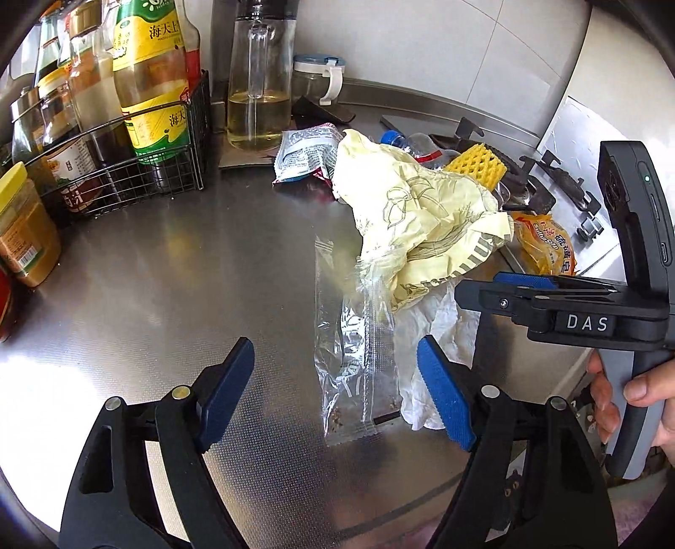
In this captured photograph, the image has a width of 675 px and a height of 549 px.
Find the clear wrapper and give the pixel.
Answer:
[357, 363]

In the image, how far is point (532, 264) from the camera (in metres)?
0.211

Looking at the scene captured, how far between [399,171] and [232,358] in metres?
0.147

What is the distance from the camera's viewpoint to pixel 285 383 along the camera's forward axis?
137mm

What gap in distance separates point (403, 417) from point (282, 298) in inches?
4.21

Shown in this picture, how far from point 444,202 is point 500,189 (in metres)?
0.103

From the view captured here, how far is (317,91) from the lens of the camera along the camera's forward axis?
32.5 cm

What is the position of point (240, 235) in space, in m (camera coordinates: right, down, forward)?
(-0.077, -0.029, 0.196)

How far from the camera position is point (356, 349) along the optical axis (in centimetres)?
14.5

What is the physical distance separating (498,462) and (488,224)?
148 mm

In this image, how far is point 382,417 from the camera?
0.133 meters

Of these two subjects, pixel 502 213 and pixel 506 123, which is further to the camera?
pixel 506 123

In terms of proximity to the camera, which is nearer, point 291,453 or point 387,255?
point 291,453

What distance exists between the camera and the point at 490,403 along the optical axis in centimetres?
6.2

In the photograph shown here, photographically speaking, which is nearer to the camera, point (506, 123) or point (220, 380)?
point (220, 380)

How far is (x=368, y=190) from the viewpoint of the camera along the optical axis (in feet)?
0.564

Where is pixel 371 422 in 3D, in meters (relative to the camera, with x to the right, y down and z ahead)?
(0.019, 0.087, 0.131)

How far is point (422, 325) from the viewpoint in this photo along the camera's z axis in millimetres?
163
